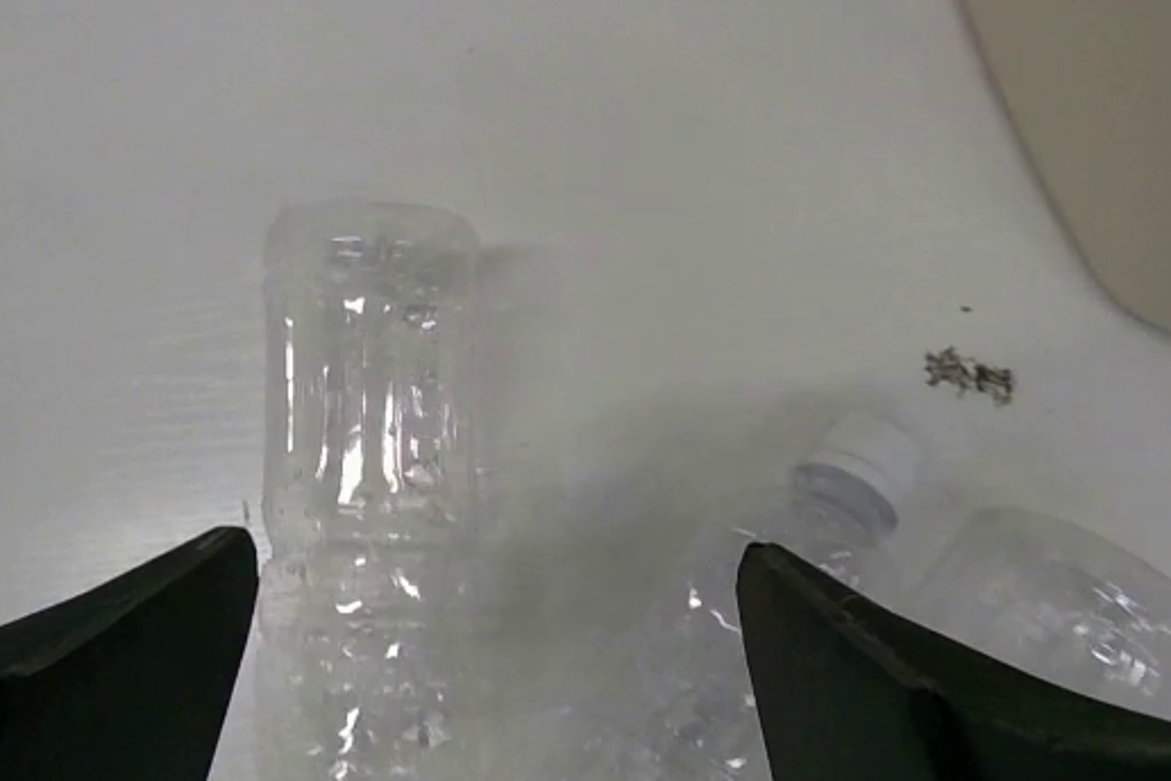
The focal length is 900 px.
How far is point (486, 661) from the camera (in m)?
0.281
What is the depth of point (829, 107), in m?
0.293
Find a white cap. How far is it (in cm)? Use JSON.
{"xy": [863, 448], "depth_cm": 28.5}
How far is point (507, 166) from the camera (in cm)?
29.2
